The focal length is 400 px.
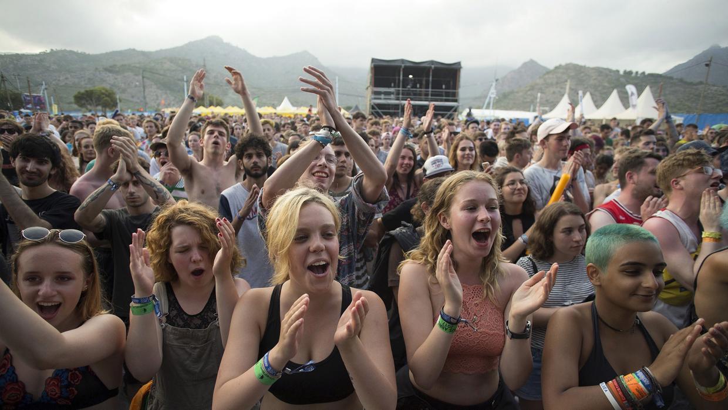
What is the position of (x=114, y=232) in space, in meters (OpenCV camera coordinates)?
(-2.11, 0.24, 3.37)

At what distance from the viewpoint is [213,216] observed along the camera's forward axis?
103 inches

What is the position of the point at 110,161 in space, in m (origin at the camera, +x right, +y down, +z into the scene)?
(-2.64, -0.45, 4.16)

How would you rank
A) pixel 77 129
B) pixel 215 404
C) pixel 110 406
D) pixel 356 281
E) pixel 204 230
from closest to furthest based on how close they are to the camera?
pixel 215 404, pixel 110 406, pixel 204 230, pixel 356 281, pixel 77 129

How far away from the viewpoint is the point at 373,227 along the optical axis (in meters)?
3.88

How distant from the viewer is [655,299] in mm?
1956

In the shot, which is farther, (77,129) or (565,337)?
(77,129)

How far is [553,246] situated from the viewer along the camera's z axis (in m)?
2.98

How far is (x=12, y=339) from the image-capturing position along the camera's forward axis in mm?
1505

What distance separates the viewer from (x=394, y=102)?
30.7 m

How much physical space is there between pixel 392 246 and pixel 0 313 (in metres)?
2.27

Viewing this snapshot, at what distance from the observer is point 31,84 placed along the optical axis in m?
9.92

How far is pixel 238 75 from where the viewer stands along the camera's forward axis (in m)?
4.64

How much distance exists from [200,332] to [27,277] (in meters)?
0.87

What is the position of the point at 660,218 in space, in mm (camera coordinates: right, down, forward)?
(2230, 104, 3000)

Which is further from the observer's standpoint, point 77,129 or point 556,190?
point 77,129

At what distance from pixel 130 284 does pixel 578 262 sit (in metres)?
3.54

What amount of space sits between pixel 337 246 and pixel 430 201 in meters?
1.40

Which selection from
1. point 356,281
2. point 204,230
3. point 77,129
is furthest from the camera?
point 77,129

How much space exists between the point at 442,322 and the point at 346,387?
545mm

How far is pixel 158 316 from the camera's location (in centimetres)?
224

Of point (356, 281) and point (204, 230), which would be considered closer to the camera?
point (204, 230)

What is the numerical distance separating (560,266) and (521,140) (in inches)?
122
